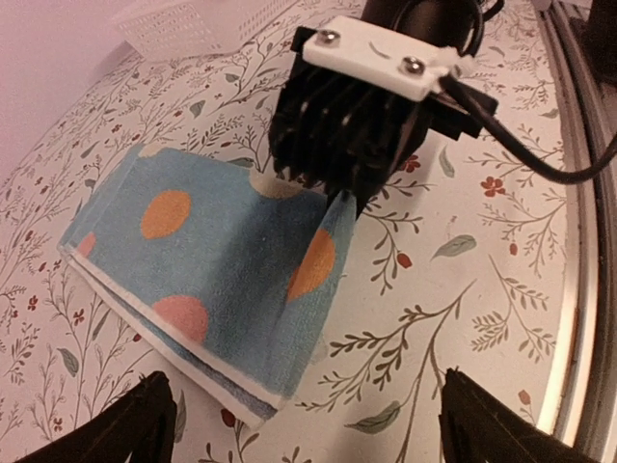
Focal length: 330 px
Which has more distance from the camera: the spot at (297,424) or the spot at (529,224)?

spot at (529,224)

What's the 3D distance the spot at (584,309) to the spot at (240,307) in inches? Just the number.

8.0

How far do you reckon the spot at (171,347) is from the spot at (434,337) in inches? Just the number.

5.9

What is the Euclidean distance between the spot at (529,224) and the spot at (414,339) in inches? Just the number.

4.2

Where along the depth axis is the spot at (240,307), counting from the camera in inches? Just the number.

7.1

